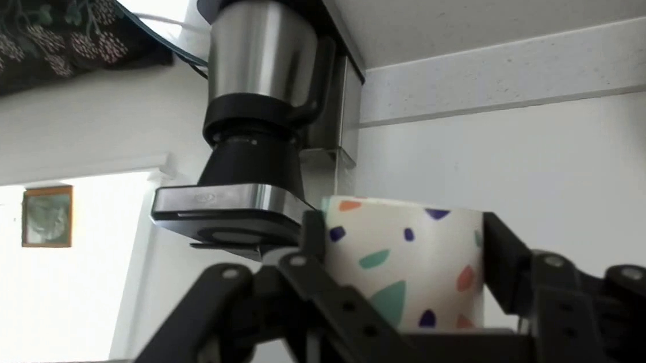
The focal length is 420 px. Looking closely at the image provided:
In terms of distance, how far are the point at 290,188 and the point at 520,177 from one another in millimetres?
347

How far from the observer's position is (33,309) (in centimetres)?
100.7

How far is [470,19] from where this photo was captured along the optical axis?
61.6cm

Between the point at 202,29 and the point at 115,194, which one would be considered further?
the point at 115,194

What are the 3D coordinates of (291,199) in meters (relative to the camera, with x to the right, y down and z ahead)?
(-0.035, 0.020, 0.468)

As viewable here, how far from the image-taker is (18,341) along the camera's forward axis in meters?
1.01

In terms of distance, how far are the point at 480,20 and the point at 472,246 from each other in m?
0.57

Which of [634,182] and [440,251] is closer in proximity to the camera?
[440,251]

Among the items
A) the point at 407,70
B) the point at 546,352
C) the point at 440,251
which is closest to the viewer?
the point at 546,352

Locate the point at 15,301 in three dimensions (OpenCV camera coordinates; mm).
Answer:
(-768, 299, 1042)

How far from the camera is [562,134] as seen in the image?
611 millimetres

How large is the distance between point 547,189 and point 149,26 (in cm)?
65.6

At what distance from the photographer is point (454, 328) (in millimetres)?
130

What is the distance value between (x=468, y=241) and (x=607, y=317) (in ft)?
0.14

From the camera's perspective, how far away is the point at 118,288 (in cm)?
90.8

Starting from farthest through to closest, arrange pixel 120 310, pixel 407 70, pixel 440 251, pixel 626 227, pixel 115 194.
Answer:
pixel 115 194 → pixel 120 310 → pixel 407 70 → pixel 626 227 → pixel 440 251

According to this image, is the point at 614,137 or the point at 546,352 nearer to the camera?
the point at 546,352

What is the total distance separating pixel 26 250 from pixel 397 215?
4.024 ft

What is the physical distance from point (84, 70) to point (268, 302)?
47.29 inches

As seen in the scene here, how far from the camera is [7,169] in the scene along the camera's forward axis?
3.961 feet

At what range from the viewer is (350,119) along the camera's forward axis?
2.295 ft

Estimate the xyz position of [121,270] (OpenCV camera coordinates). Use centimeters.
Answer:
(-44.0, 19.5, 91.5)

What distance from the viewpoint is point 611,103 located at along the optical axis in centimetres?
59.7
